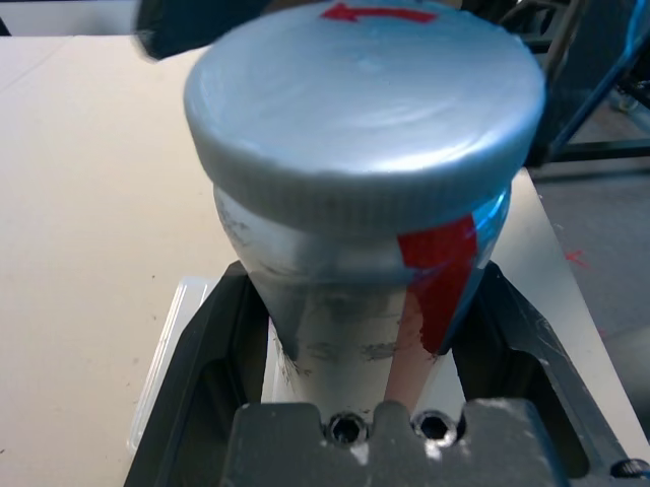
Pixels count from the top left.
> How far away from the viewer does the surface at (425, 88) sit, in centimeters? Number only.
6.5
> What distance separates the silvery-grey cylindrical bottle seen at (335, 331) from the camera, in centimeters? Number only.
8.4
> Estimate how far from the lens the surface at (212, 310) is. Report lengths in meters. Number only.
0.098
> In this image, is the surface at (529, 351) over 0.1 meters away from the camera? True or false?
False
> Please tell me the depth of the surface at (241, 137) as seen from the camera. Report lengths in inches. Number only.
2.4
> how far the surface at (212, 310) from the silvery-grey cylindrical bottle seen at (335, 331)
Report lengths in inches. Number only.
1.3
